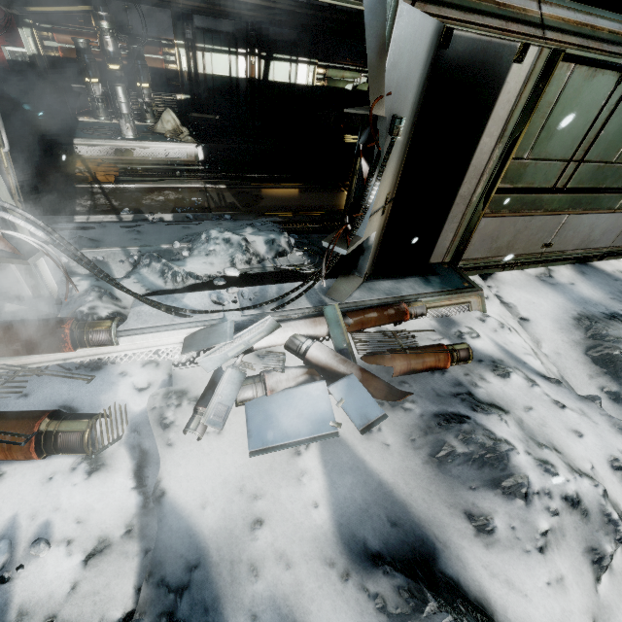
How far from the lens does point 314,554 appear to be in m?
2.28

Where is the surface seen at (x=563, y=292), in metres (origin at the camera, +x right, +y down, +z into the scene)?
(4.26, -0.32, 5.25)

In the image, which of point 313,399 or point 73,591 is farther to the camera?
point 313,399

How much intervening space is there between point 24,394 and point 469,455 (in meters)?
3.91

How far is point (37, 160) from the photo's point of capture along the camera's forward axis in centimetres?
732

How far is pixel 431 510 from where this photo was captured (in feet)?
8.21

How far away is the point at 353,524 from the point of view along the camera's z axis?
8.05 ft

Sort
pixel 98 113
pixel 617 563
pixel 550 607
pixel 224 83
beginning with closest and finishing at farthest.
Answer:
pixel 550 607 → pixel 617 563 → pixel 98 113 → pixel 224 83

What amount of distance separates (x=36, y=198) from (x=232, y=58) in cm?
663

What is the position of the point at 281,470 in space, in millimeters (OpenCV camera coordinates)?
(-257, 1389, 2701)

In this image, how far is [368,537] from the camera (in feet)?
7.79

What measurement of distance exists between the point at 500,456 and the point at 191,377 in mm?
2893

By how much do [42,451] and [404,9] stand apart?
403cm

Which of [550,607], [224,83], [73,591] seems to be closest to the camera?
[73,591]

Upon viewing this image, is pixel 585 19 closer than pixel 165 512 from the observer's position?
No

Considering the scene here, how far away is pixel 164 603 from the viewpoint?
6.64 feet

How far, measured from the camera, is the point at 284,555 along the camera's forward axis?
7.39ft

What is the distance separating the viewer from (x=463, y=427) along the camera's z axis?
278cm

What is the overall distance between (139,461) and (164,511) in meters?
0.45

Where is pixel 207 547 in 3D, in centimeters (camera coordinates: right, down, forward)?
(-75, 172, 227)

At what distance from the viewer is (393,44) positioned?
213 cm

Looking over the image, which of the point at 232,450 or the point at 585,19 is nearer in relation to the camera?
the point at 232,450

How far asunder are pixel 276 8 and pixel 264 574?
1083 cm
